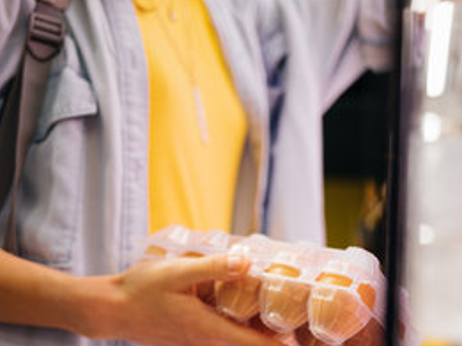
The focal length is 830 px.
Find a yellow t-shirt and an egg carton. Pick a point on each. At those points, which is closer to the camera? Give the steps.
Yellow t-shirt: at (188, 107), depth: about 74.8 cm
Egg carton: at (301, 293), depth: about 60.2 cm
Depths: 60.2 < 74.8
Closer: egg carton
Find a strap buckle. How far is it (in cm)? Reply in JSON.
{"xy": [46, 31], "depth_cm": 70.4}
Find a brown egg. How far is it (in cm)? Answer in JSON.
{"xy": [338, 307], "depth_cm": 58.1}
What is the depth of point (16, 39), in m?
0.710
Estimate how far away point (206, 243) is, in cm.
66.6
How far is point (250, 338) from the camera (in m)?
0.639
